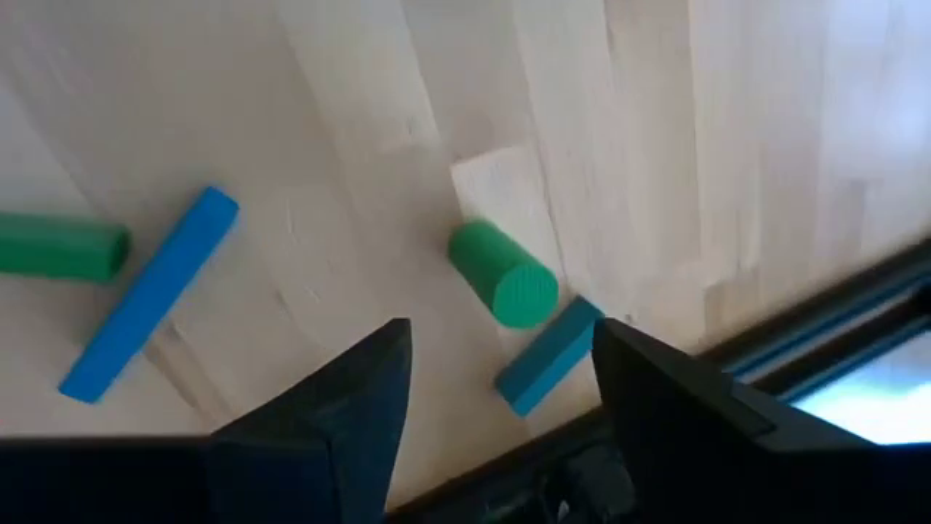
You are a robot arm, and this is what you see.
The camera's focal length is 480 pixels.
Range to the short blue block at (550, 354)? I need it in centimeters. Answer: Approx. 26 centimeters
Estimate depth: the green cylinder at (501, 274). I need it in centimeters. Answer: Approx. 19 centimeters
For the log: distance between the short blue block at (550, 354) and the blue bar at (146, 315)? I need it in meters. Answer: Approx. 0.19 meters
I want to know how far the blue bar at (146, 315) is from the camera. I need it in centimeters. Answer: Approx. 17 centimeters
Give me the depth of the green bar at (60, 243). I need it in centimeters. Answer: Approx. 16 centimeters
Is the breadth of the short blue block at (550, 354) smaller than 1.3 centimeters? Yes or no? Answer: No
